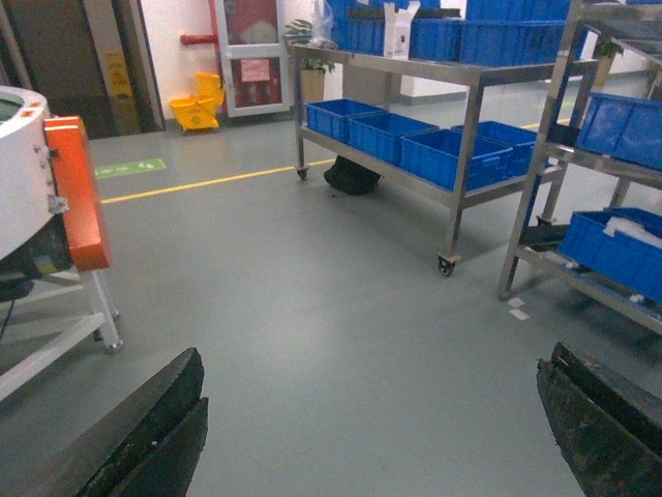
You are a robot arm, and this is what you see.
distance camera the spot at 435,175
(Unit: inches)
74.7 inches

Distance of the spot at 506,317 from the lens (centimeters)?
170.4 centimeters

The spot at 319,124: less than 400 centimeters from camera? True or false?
true

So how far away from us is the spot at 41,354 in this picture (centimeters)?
125.8 centimeters

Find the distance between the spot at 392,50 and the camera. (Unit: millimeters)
1987 millimeters

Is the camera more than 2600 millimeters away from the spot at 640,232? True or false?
false

